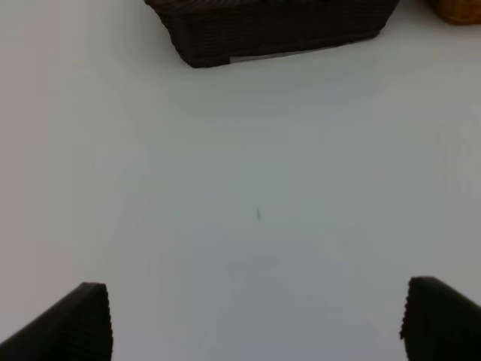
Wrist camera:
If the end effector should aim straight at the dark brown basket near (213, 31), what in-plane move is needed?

Left by 33 mm, up by 35 mm

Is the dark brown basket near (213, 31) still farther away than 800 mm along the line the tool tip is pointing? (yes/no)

No

